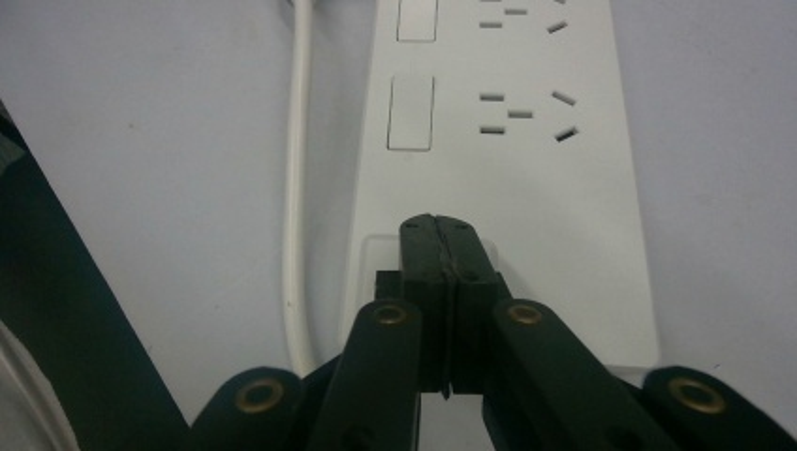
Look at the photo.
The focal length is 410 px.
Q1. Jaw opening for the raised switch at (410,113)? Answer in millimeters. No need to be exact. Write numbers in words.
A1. thirteen millimetres

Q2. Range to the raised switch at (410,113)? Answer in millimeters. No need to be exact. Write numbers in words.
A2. one hundred thirty-three millimetres

